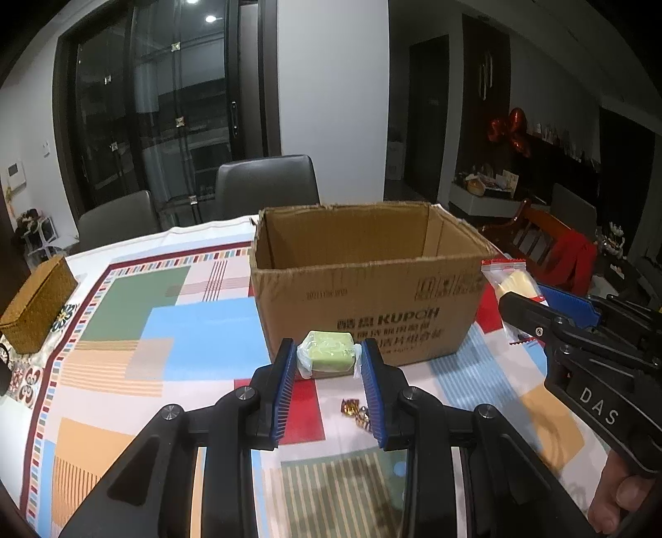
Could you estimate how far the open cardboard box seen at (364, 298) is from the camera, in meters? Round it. The open cardboard box seen at (364, 298) sits about 0.21 meters away.
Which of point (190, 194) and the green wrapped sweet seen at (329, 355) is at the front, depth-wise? The green wrapped sweet seen at (329, 355).
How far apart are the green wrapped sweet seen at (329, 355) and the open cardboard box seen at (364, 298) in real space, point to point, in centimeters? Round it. Straight line: 10 centimeters.
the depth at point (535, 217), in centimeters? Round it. Roughly 63 centimeters.
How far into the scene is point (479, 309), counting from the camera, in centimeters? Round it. It's roughly 35 centimeters from the lens.
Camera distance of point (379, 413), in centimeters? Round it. Around 7 centimeters.
